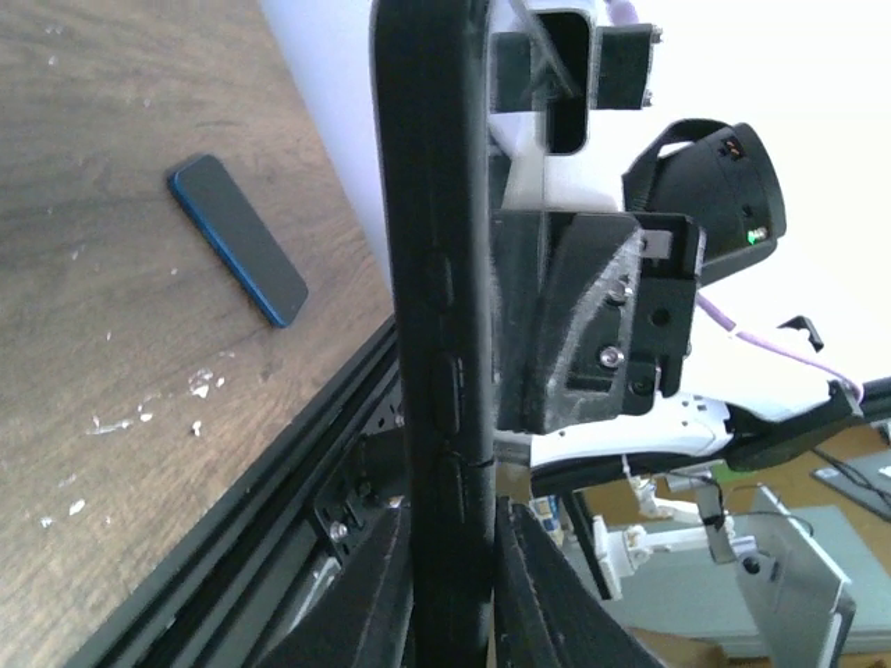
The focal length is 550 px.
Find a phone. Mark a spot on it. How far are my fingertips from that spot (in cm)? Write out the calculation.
Where the fingertips would meet: pixel (454, 537), depth ~ 9.5 cm
Phone: pixel (205, 191), depth ~ 42.5 cm
Forward = object depth - fingertip depth = 42.5 - 9.5 = 33.0 cm
Right of the fingertips ~ -19.3 cm
Down from the fingertips ~ -15.0 cm
Distance = sqrt(forward**2 + right**2 + down**2) = sqrt(33.0**2 + (-19.3)**2 + (-15.0)**2) = 41.1 cm
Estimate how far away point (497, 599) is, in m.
0.082
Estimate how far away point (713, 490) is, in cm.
77.4
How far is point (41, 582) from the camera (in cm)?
24.3
